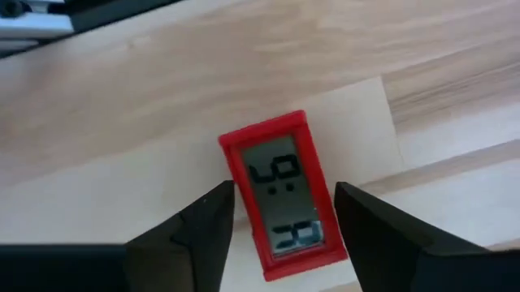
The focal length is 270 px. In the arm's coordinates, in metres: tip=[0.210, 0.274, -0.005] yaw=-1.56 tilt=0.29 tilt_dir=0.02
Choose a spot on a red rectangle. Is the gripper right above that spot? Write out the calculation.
Red rectangle: pixel (283, 191)
Where the gripper would land: (285, 192)
Offset right in the picture ≈ -0.001 m
Offset up in the picture ≈ 0.003 m
Picture right, in the arm's axes = (cos(yaw), sin(yaw)) = (cos(-1.56), sin(-1.56)) = (0.011, -1.000)
Picture up, in the arm's axes = (-sin(yaw), cos(yaw)) = (1.000, 0.011)
Move = offset right × picture right + offset up × picture up = -0.001 × (0.011, -1.000) + 0.003 × (1.000, 0.011) = (0.003, 0.001) m
New position = tip + move = (0.210, 0.274) + (0.003, 0.001) = (0.213, 0.275) m
Distance to move = √(0.003² + 0.001²) = 0.003 m
Lined up (within 0.02 m)? 0.003 < 0.02, so yes
